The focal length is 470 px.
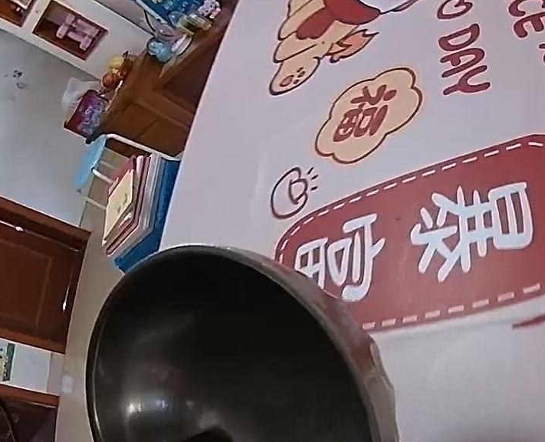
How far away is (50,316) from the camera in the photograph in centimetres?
313.8

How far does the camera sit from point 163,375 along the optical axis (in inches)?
6.21

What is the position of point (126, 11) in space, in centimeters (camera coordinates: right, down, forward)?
(-83.4, -116.1, 230.3)

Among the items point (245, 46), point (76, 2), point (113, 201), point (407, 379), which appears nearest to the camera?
point (407, 379)

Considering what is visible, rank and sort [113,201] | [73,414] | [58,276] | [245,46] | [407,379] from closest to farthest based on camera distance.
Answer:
[407,379], [245,46], [113,201], [73,414], [58,276]

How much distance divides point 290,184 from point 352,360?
264 mm

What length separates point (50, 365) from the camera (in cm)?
294.1

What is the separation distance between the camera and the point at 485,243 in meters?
0.219

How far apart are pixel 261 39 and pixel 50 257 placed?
3.214m

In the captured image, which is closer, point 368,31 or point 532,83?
point 532,83

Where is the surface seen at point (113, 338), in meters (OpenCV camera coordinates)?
(-0.057, 0.037, 0.154)

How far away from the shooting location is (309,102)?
0.397 metres

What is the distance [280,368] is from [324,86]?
0.295 metres

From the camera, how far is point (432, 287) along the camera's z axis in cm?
23.1

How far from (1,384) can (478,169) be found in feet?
10.651

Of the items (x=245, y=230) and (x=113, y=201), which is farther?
(x=113, y=201)

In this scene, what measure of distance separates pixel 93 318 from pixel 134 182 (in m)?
1.872

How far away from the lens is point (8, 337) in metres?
2.790

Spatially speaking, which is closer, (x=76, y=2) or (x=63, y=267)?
(x=76, y=2)

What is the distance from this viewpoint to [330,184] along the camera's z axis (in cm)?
32.8

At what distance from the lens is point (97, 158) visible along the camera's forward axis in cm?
223.1

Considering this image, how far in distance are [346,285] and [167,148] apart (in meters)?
2.368

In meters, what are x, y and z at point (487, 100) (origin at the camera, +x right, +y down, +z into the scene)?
(0.124, -0.079, 0.258)
